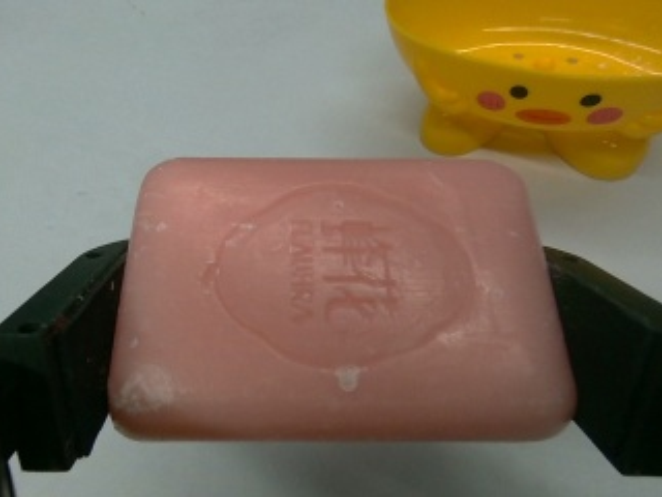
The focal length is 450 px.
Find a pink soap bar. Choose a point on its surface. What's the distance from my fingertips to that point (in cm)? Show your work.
Where the fingertips would meet: pixel (322, 282), depth ≈ 11.2 cm
Pink soap bar: pixel (338, 307), depth ≈ 7.5 cm
Ahead = object depth - fingertip depth = 7.5 - 11.2 = -3.7 cm
Right of the fingertips ≈ 0.0 cm
Down from the fingertips ≈ 0.1 cm
Distance = √(ahead² + right² + down²) = √((-3.7)² + 0.0² + 0.1²) = 3.7 cm
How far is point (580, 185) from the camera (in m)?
0.181
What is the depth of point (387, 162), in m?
0.091
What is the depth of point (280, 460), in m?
0.149
